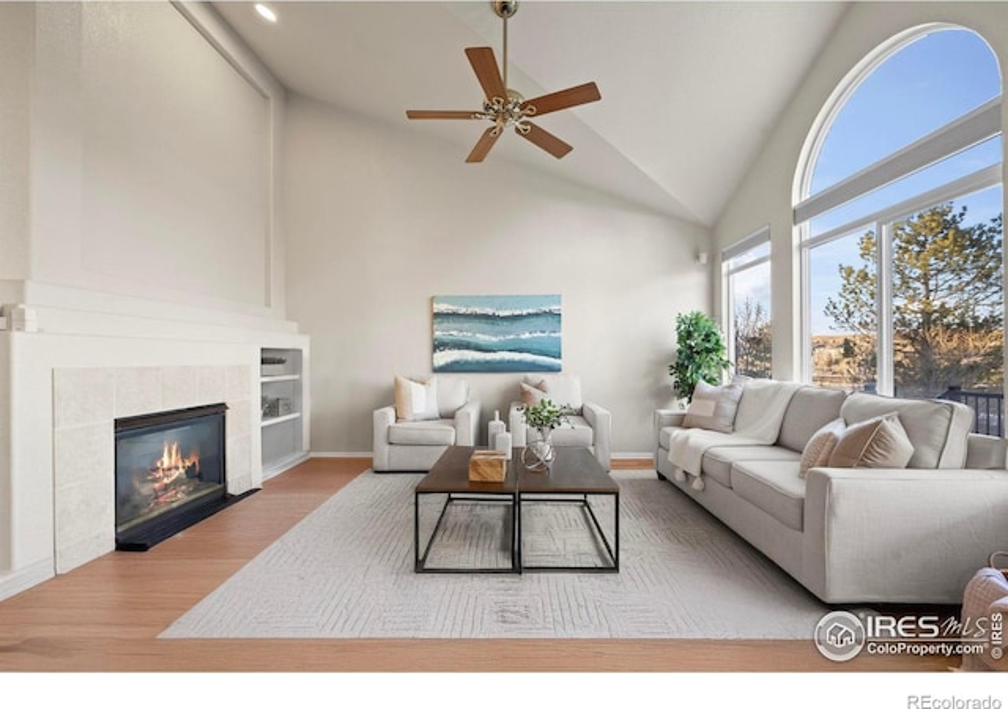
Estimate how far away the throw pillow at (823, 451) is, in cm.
253.2
